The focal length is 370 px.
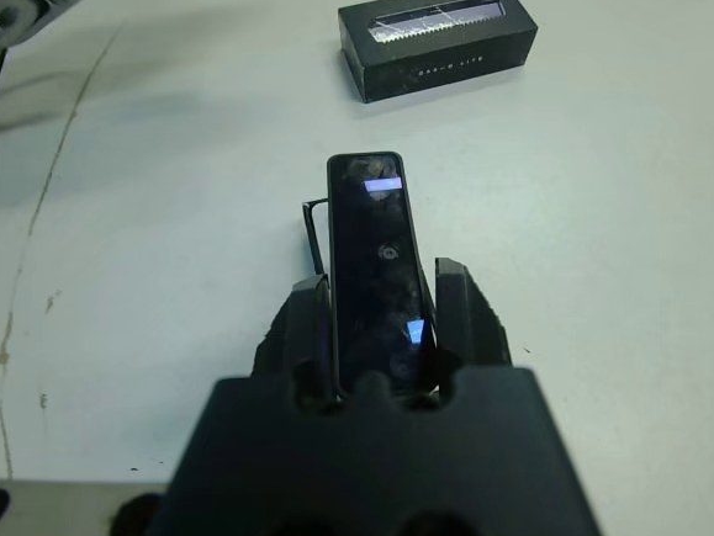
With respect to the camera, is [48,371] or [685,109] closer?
[48,371]

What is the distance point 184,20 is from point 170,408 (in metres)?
0.267

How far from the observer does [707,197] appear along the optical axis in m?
0.198

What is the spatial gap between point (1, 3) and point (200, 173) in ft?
0.385

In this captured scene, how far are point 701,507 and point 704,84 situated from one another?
261mm

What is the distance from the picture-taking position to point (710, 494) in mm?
139

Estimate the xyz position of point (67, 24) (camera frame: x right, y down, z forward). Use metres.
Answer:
(-0.213, -0.180, 0.286)

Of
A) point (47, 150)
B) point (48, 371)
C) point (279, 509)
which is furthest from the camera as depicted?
point (47, 150)

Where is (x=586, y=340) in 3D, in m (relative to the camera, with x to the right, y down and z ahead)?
(0.112, 0.036, 0.170)

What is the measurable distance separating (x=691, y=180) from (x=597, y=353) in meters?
0.127

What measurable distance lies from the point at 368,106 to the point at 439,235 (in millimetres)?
100

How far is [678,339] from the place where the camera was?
167 mm

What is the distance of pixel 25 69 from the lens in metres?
0.269

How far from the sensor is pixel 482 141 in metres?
0.222

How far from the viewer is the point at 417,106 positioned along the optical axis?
0.236 m

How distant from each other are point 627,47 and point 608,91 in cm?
4.9

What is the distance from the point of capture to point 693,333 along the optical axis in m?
0.168

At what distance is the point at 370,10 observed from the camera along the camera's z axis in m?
0.235

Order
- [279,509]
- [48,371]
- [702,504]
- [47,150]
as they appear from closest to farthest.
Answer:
[279,509], [702,504], [48,371], [47,150]

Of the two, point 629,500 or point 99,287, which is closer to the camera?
point 629,500

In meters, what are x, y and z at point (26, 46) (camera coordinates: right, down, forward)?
(-0.238, -0.160, 0.279)

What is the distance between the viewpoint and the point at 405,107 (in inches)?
9.27

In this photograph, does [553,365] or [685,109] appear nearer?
[553,365]
